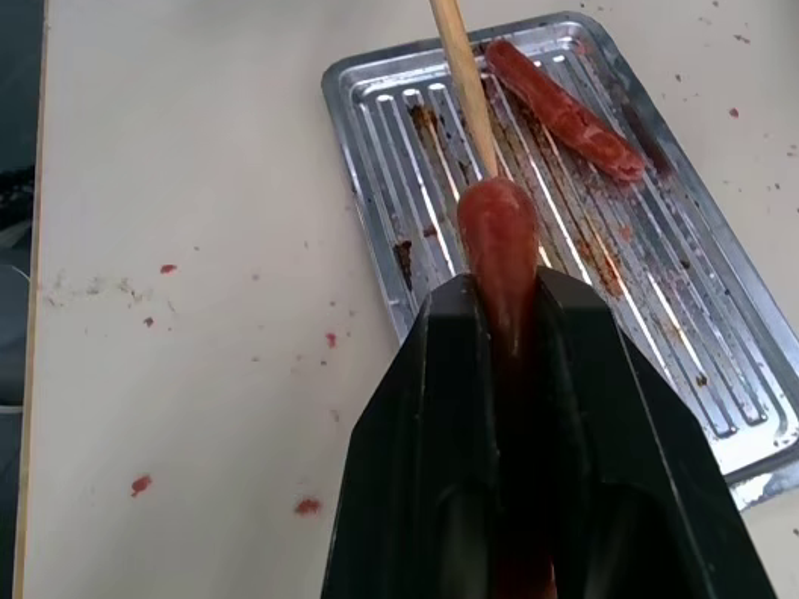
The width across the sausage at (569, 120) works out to 16 millimeters.
